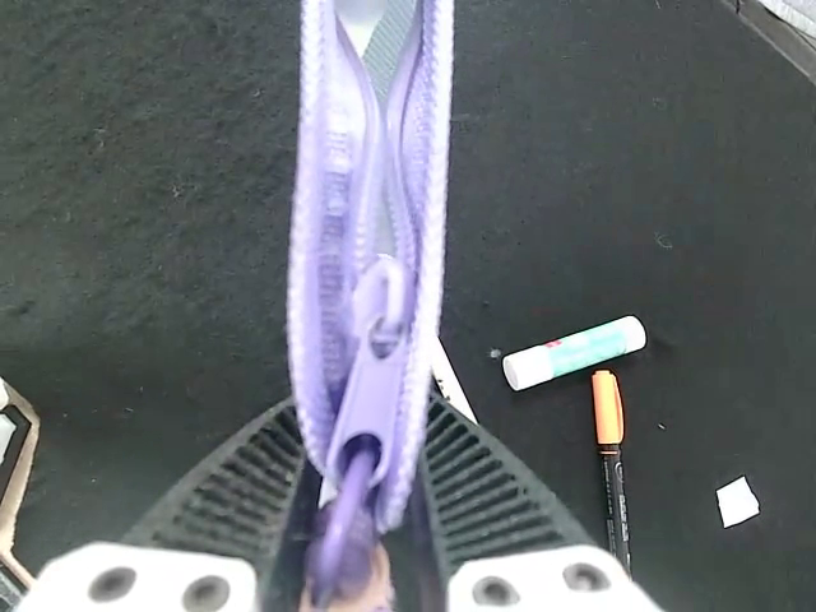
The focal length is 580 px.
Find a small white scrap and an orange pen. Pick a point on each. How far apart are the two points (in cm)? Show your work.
Small white scrap: pixel (738, 501), depth ~ 32.9 cm
Orange pen: pixel (611, 440), depth ~ 32.0 cm
Gap in the image plane ~ 8.4 cm
Depth gap = 32.9 - 32.0 = 0.9 cm
Straight-line distance = sqrt(gap in the image plane**2 + depth gap**2) = sqrt(8.4**2 + 0.9**2) = 8.4 cm
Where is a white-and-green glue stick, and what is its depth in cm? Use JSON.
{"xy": [574, 353], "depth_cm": 32.2}
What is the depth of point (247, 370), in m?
0.310
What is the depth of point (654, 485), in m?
0.325
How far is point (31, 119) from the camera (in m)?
0.326
